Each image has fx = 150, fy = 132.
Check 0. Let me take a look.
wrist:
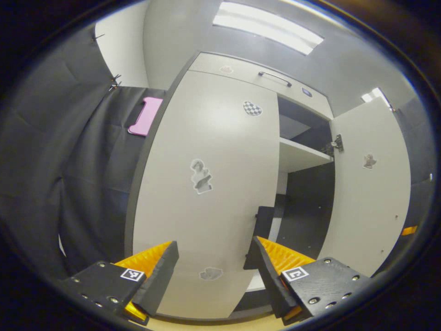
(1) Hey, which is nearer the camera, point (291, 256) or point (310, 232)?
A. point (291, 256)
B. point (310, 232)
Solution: A
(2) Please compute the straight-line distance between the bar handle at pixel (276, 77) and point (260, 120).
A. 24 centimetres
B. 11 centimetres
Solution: A
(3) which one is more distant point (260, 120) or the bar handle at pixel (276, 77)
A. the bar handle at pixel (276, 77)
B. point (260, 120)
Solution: A
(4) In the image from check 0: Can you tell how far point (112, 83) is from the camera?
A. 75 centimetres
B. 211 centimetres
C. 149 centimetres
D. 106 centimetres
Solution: A
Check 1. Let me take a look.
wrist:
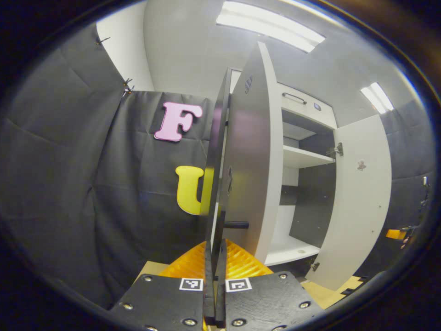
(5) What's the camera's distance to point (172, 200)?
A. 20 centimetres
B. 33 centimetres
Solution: B
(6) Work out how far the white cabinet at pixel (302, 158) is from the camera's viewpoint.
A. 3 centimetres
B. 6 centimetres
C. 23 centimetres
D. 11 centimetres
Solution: C
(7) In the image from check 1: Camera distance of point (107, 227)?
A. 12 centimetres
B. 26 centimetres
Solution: B
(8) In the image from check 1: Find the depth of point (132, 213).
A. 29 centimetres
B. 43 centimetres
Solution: A
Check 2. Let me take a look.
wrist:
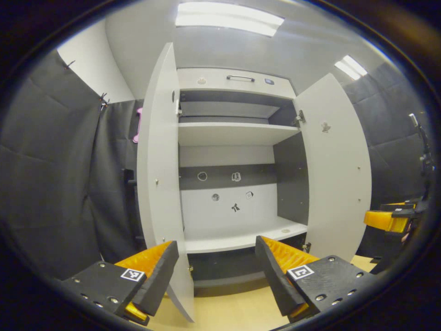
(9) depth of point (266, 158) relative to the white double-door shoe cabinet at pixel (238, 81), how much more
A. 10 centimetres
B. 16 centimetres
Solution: A
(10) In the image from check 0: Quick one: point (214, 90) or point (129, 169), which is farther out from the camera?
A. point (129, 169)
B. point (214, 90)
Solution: A
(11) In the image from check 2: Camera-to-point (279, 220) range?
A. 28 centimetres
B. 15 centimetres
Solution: A
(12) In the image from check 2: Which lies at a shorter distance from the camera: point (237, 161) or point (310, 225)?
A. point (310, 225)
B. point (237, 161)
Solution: A
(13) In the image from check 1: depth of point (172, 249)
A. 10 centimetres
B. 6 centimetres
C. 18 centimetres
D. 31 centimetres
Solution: D
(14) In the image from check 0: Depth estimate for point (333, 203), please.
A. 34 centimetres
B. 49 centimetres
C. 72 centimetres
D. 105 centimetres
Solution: A
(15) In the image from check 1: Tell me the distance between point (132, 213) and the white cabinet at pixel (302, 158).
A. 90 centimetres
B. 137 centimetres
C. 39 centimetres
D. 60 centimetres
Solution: C
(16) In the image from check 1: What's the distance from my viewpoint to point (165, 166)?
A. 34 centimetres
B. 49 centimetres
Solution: A
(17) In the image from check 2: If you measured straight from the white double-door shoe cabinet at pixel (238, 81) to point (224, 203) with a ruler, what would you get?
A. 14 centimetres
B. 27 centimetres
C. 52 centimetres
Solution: B
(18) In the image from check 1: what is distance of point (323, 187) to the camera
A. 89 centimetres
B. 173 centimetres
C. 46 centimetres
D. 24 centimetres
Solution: D
